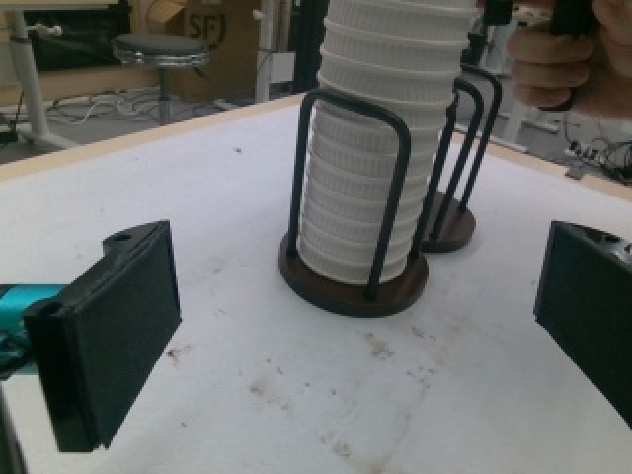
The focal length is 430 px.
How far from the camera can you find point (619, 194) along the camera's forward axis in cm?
52.2

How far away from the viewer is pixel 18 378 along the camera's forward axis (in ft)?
0.679

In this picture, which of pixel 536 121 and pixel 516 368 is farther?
pixel 536 121

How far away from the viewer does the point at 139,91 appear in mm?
2632

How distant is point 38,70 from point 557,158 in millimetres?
2969

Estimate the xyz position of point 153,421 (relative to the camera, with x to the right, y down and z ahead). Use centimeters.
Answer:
(-7.5, 8.5, 19.8)

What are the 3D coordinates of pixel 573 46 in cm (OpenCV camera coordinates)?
(16.1, -11.9, 26.4)

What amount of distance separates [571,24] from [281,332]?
0.849ft

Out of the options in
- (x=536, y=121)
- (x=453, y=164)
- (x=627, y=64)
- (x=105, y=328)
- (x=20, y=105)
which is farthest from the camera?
(x=536, y=121)

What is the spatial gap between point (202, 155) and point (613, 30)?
35.8cm

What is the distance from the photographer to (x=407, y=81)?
21.2 centimetres

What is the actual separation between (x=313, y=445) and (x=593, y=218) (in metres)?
0.403

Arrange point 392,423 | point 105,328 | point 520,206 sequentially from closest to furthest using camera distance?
point 105,328
point 392,423
point 520,206

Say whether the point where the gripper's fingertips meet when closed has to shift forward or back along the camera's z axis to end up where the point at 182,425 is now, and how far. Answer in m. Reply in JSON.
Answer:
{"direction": "forward", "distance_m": 0.084}

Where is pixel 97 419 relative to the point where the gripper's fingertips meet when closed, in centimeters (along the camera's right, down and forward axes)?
(-4.1, 1.9, -5.2)

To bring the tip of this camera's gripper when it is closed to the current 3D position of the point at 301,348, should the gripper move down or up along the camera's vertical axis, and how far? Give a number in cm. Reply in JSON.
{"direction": "down", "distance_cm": 5.7}

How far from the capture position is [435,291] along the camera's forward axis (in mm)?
306

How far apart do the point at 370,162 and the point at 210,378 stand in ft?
0.465

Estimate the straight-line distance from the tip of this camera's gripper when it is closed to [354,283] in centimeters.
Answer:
16.6

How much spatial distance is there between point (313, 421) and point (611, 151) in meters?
3.063

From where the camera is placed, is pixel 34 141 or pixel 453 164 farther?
pixel 34 141

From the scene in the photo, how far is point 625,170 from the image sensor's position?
253.8cm

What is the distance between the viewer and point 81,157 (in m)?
0.413

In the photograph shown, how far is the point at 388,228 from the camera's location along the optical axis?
0.242 meters

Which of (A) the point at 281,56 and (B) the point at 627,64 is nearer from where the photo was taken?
(B) the point at 627,64

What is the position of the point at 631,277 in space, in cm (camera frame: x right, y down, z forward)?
(5.5, 0.7, 7.4)

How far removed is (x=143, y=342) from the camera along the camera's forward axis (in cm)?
7.5
